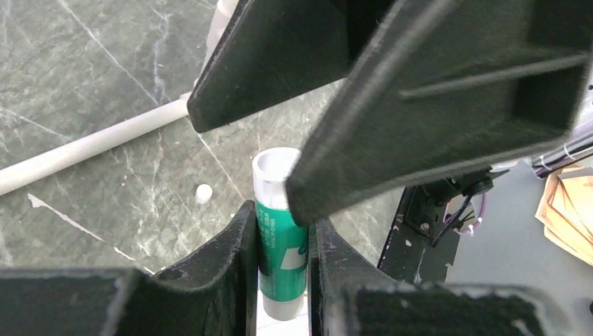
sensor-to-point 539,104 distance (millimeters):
94
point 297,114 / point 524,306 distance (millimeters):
596
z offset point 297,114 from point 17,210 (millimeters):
218
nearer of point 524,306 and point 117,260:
point 524,306
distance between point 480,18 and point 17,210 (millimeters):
484
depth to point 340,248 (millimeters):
94
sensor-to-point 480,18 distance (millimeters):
78
